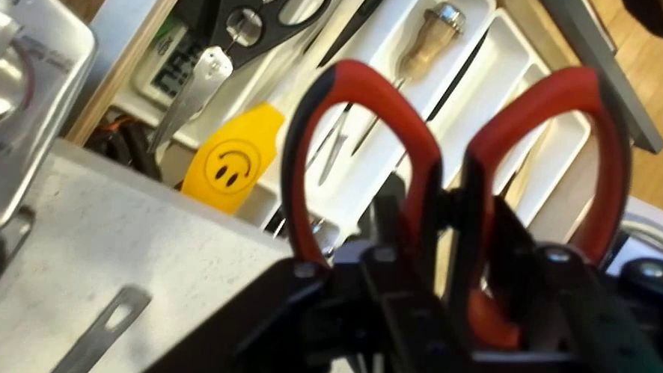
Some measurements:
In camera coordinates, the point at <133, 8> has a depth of 348 mm.
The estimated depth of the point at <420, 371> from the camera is 84 mm.
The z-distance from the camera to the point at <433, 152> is 153 mm.
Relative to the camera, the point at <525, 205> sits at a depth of 732 mm.
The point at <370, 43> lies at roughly 506 mm from the camera.
